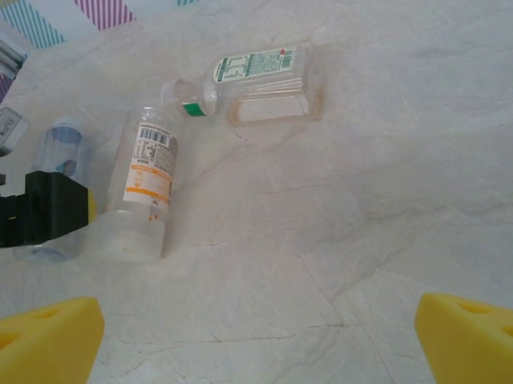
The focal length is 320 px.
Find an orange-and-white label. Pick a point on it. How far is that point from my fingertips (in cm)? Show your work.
Where the fingertips would meet: pixel (257, 311), depth ~ 9.3 cm
Orange-and-white label: pixel (154, 156), depth ~ 30.0 cm
Forward = object depth - fingertip depth = 30.0 - 9.3 = 20.7 cm
Right of the fingertips ~ -9.5 cm
Down from the fingertips ~ -7.0 cm
Distance = sqrt(forward**2 + right**2 + down**2) = sqrt(20.7**2 + (-9.5)**2 + (-7.0)**2) = 23.8 cm
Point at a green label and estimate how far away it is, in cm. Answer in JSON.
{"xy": [271, 62], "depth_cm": 26.9}
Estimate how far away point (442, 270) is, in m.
0.209
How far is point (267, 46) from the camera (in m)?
0.367
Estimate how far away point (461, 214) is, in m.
0.219
